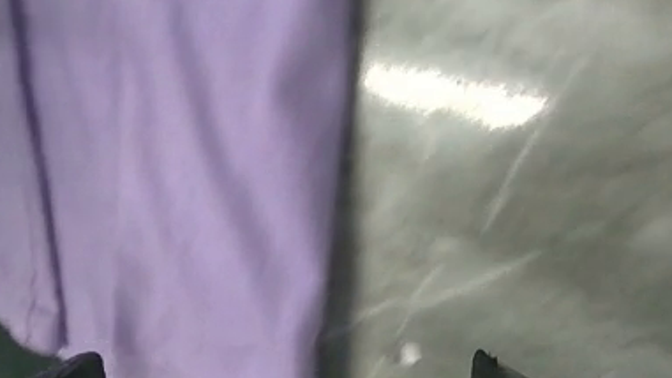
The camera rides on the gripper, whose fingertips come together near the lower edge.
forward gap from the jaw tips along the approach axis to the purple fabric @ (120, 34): 12.2 cm
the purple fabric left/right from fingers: Left by 5.6 cm
